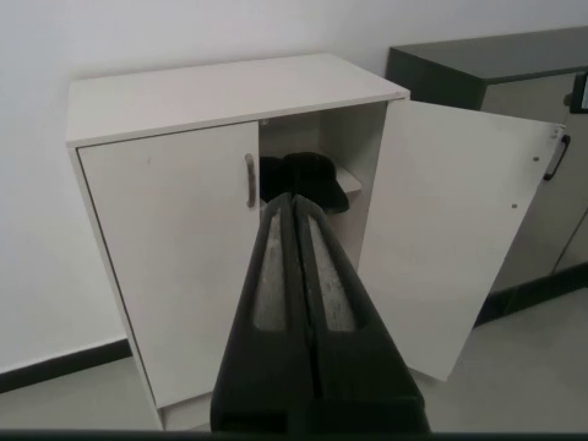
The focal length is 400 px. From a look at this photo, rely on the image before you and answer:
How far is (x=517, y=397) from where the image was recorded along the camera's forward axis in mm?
977

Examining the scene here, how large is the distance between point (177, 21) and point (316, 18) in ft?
0.786

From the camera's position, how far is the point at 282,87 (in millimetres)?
557

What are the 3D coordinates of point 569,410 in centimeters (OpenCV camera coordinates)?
(61.8, 43.1, 96.8)

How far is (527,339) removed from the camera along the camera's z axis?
110.0 cm

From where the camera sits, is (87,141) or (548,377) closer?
(87,141)

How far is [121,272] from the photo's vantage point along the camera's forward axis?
512 mm

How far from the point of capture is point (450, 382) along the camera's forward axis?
3.225 feet

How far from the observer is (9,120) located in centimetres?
59.0

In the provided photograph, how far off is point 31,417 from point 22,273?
1.141 feet

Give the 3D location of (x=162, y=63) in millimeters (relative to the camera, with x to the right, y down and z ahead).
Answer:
(-212, -253, 636)

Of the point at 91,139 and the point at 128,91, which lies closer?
the point at 91,139

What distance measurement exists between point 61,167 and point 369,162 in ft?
1.690

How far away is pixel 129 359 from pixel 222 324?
438 millimetres

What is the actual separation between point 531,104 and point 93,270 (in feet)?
2.775

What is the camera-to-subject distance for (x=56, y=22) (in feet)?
1.809

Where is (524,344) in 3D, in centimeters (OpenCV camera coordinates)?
(58.7, 31.8, 108.6)

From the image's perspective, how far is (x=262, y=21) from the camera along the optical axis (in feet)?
2.199

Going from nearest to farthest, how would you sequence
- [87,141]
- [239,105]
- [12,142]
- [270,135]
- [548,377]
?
[87,141] → [239,105] → [12,142] → [270,135] → [548,377]

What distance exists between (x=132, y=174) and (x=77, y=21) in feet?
0.953

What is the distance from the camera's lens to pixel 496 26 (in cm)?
87.3

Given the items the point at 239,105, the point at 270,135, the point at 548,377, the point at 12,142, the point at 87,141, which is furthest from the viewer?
the point at 548,377

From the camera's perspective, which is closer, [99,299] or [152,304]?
[152,304]
